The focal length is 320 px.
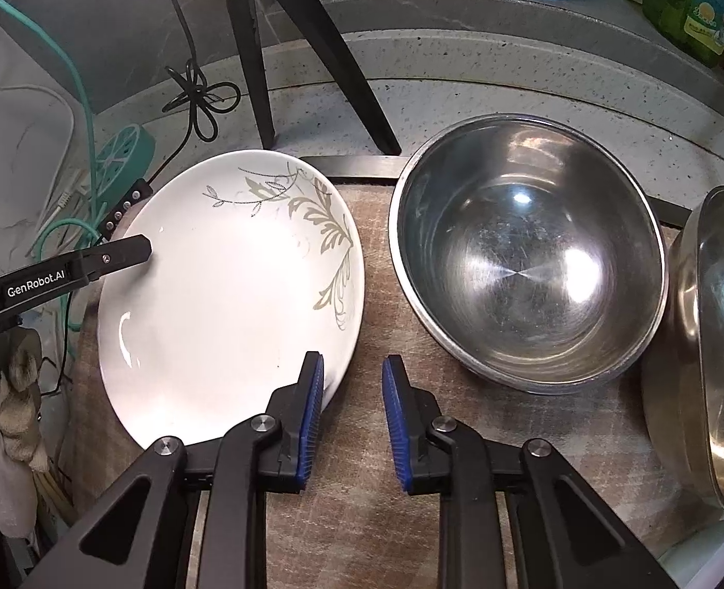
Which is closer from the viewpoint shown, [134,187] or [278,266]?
[278,266]

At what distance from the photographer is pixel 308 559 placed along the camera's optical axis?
12.6cm

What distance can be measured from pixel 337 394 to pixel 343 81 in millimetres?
173

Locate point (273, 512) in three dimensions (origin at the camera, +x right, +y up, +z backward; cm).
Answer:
(-4.5, -11.5, -13.5)

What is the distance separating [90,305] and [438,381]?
269 millimetres

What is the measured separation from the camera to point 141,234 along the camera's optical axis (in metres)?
0.176

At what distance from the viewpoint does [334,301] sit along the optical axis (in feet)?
0.489

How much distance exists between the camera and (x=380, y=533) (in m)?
0.125

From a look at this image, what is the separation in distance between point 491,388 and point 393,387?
0.061 meters

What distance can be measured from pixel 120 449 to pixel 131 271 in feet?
0.440

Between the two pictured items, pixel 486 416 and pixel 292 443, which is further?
pixel 486 416

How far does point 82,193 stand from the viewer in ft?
0.808

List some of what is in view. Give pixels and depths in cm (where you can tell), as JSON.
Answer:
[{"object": "green bottle", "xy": [689, 2]}, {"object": "checked cloth", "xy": [374, 472], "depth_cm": 13.3}]

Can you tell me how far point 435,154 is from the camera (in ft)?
0.373

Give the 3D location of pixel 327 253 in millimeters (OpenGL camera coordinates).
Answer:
(-17, 20, -156)

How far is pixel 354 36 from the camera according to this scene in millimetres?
201

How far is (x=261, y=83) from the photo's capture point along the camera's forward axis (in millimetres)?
176

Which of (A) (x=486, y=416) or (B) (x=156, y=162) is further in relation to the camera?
(B) (x=156, y=162)
